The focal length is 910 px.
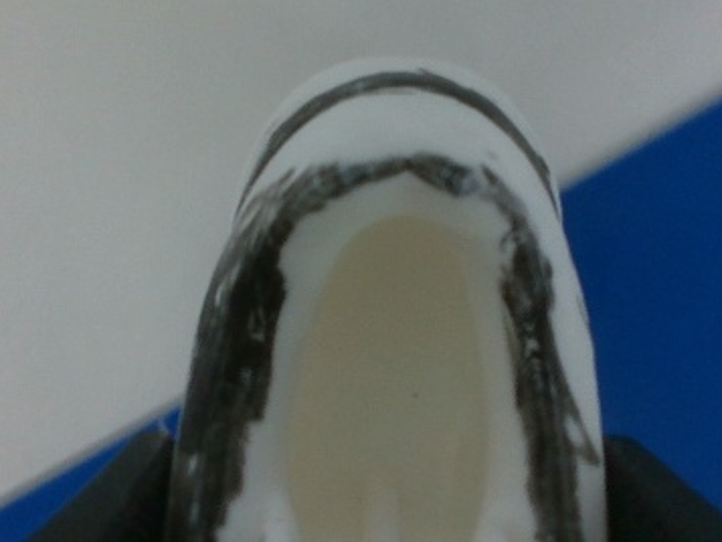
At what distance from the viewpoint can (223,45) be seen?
177mm

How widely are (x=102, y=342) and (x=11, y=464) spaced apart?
0.116 feet

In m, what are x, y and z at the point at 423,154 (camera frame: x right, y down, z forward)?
(0.008, -0.014, 0.112)

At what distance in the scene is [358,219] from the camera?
4.43 inches

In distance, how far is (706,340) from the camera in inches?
6.71

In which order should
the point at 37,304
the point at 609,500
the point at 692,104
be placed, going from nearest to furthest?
1. the point at 609,500
2. the point at 692,104
3. the point at 37,304

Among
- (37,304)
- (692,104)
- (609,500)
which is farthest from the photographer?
(37,304)

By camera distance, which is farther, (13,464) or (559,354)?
(13,464)

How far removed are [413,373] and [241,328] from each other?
2.3cm

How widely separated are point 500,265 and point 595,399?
0.063m

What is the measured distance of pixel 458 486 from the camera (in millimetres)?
115

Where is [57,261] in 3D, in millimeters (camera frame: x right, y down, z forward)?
(-63, -2, 189)

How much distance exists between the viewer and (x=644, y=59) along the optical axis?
0.541ft

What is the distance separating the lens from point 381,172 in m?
0.112

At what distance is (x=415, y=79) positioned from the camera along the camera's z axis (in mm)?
170

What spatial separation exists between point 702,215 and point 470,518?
0.271 ft

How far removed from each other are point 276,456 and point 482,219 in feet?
0.125

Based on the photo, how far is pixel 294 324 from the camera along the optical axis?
0.112 metres

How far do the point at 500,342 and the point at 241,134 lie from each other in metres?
0.085

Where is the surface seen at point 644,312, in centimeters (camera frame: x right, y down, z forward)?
(5.2, 0.8, 17.1)

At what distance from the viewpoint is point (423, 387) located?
0.117 meters

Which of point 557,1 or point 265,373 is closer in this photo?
point 265,373
